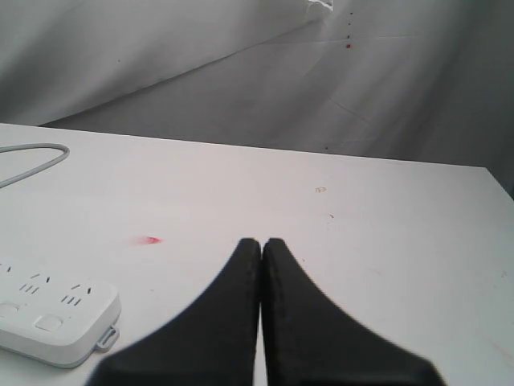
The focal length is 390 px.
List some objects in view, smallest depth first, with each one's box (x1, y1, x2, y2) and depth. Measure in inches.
1. white power strip: [0, 259, 121, 368]; 12.1 in
2. gray cable: [0, 143, 70, 189]; 21.7 in

